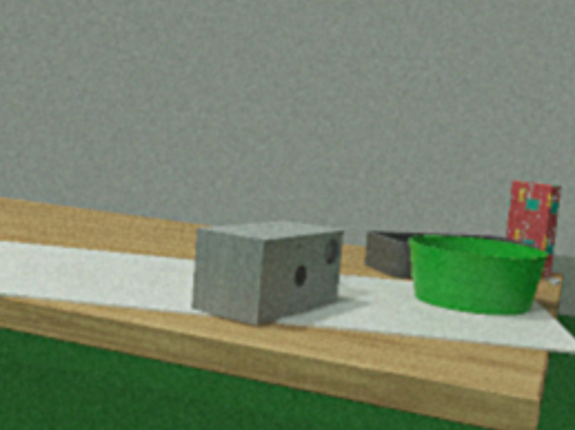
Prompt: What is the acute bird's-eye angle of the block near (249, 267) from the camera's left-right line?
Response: 56 degrees

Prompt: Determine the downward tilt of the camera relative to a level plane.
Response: 6 degrees

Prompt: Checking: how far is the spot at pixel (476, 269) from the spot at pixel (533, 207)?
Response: 12 inches

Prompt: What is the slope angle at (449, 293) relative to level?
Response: 80 degrees

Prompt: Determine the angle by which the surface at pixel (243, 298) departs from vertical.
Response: 0 degrees

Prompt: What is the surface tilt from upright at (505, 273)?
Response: 10 degrees

